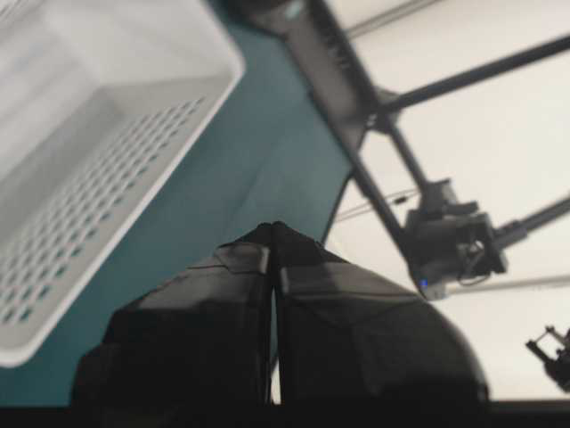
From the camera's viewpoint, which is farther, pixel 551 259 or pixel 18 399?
pixel 551 259

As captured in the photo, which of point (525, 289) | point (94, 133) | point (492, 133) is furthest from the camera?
point (525, 289)

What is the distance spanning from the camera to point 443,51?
1420 millimetres

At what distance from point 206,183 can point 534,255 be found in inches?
56.11

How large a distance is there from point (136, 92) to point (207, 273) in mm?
387

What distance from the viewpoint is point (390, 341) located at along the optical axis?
90mm

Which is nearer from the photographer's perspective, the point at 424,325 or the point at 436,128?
the point at 424,325

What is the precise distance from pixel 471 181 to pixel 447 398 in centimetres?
155.3

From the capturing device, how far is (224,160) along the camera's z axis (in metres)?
0.61

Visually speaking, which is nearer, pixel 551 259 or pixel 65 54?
pixel 65 54

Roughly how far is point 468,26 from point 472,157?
0.34m

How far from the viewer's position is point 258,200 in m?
0.66

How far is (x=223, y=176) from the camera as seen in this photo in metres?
0.61

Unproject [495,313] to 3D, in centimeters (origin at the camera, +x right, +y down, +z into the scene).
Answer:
(71.8, 33.6, 187.1)

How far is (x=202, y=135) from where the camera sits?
59.1 centimetres

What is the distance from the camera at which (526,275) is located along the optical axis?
5.747ft

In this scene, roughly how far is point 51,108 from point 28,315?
0.653 feet

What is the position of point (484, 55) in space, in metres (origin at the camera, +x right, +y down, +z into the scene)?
(0.495, -0.374, 1.356)

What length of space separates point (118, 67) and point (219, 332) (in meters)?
0.42

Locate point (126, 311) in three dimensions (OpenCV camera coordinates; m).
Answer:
(-0.025, 0.016, 0.092)

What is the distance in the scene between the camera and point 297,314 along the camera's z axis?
10.2 centimetres

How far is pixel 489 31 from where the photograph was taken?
1.34 m

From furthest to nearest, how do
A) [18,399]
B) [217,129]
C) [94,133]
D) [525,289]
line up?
[525,289] > [217,129] > [94,133] > [18,399]
